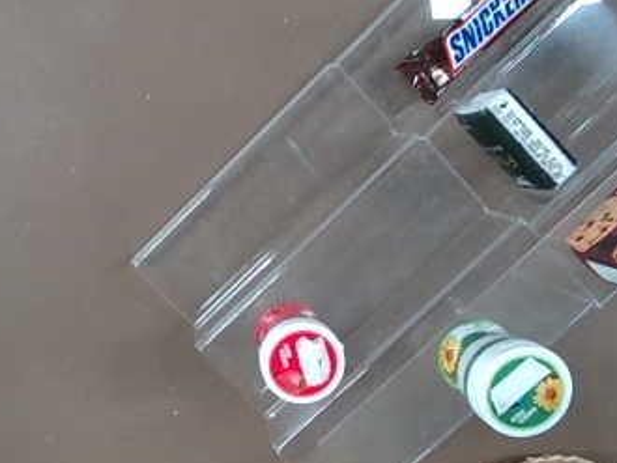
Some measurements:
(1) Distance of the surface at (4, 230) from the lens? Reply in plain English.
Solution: Measured from the camera, the surface at (4, 230) is 23.4 inches away.
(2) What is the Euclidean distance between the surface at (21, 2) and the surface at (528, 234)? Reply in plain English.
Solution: As the crow flies, the surface at (21, 2) to the surface at (528, 234) is 17.0 inches.
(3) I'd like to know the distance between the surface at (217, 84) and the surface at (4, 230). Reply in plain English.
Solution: The estimated distance from the surface at (4, 230) to the surface at (217, 84) is 8.4 inches.
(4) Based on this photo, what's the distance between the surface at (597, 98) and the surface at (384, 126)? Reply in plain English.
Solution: In the real scene, the surface at (597, 98) and the surface at (384, 126) are separated by 6.4 inches, point to point.
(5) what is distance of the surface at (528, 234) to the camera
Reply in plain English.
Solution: The distance from the camera to the surface at (528, 234) is 23.2 inches.
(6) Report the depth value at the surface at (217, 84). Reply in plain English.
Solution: The depth at the surface at (217, 84) is 23.6 inches.
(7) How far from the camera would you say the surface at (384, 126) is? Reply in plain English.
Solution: Relative to the camera, the surface at (384, 126) sits at a depth of 24.3 inches.
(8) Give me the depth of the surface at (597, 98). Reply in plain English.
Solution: In camera coordinates, the surface at (597, 98) has a depth of 24.4 inches.
